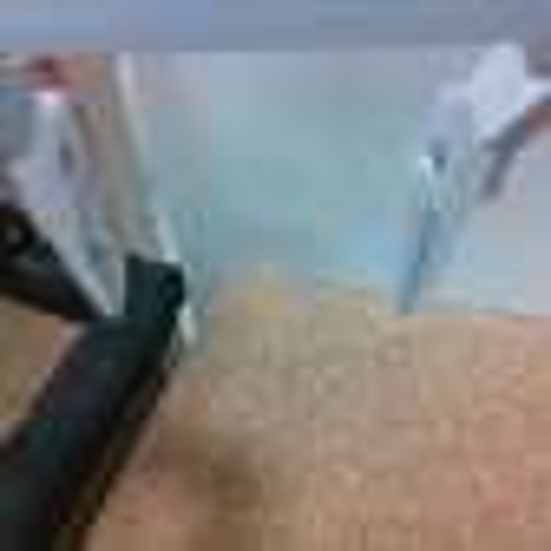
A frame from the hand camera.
> the camera and the surface at column 285, row 239 more than 20 centimetres apart?
Yes.
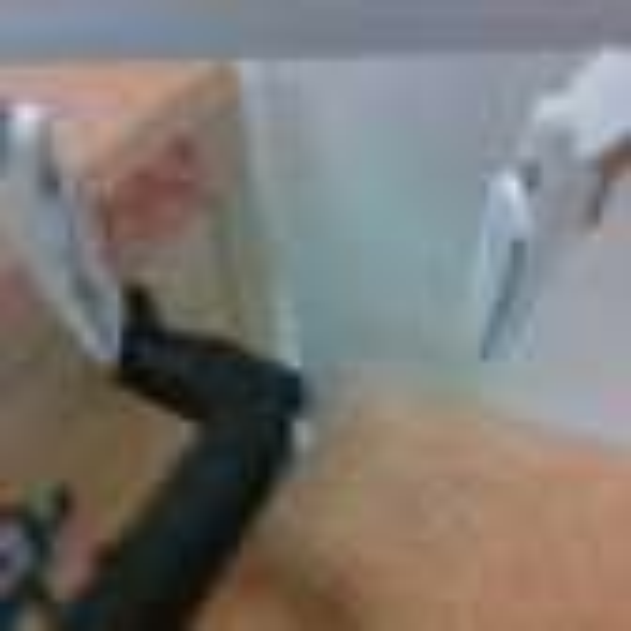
> the camera and the surface at column 191, row 537 more than 10 centimetres apart?
Yes.
